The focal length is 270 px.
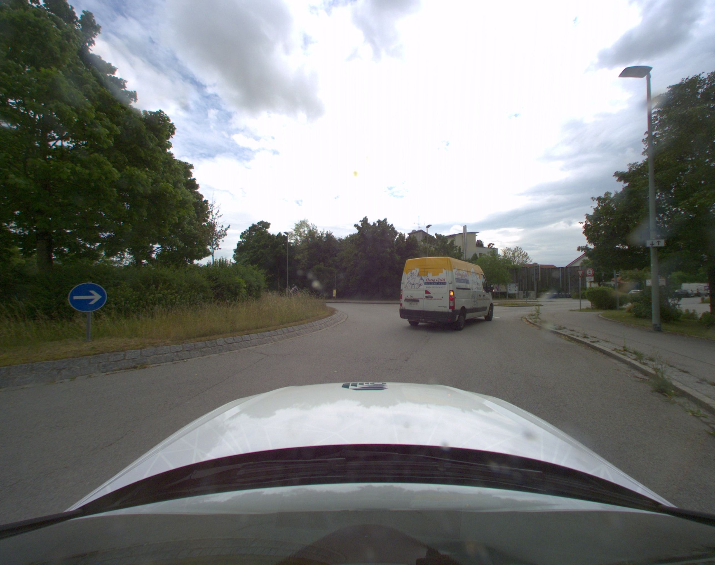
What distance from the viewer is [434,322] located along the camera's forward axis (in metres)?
9.59

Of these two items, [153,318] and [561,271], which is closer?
[153,318]

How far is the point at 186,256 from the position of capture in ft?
66.0

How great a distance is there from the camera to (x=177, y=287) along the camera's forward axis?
8.99m

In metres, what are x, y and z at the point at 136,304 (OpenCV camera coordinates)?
(-6.47, 0.62, 8.01)

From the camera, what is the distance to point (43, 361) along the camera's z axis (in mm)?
4390

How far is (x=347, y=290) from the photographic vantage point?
3268 cm

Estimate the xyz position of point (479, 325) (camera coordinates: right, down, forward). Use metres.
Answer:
(4.67, 1.62, 10.36)

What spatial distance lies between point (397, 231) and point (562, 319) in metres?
20.0

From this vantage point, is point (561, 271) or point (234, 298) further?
point (561, 271)

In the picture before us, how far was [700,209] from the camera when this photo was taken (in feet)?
27.4

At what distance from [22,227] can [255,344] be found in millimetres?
13699

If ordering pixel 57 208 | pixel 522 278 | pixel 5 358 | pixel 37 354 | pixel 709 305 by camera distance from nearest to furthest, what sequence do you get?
pixel 5 358 < pixel 37 354 < pixel 57 208 < pixel 709 305 < pixel 522 278

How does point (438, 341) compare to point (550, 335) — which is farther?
point (550, 335)

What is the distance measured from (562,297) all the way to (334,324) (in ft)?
148

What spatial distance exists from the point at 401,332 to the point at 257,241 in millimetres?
33664

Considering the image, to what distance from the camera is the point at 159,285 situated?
29.2 feet

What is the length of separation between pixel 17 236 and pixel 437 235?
31.9m

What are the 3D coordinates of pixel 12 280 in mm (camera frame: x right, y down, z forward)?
(-8669, -50, 6920)

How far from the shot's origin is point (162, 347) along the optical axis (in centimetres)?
534

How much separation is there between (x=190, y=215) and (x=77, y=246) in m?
7.06

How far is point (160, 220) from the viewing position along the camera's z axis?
863 centimetres

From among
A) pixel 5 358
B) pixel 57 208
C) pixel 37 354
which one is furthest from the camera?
pixel 57 208
